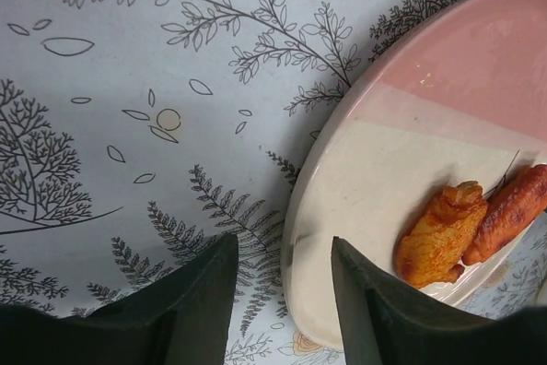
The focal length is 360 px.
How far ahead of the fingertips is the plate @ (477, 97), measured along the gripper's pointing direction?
Along the tool axis, the plate @ (477, 97) sits beyond the tool tip by 2.5 in.
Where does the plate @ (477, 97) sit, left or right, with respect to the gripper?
For alignment with the plate @ (477, 97), the direction of travel is right.
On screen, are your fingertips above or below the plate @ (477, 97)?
The fingertips appear below the plate @ (477, 97) in the picture.
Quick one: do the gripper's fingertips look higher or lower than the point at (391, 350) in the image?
The gripper's fingertips are higher in the image.
